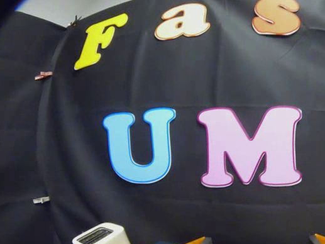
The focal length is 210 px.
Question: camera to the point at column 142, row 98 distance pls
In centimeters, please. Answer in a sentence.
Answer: Seen from the camera, the point at column 142, row 98 lies at a depth of 86.4 centimeters.

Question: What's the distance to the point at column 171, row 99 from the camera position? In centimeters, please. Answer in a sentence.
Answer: The distance from the camera to the point at column 171, row 99 is 81.5 centimeters.

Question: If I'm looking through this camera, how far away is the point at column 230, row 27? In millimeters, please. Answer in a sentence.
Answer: The estimated depth of the point at column 230, row 27 from the camera is 748 millimeters.

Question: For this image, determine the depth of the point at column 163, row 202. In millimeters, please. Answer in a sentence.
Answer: The point at column 163, row 202 has a depth from the camera of 800 millimeters.

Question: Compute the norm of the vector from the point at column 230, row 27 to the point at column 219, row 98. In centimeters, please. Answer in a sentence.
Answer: As the crow flies, the point at column 230, row 27 to the point at column 219, row 98 is 35.0 centimeters.

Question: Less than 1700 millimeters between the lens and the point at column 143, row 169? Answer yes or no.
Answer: yes

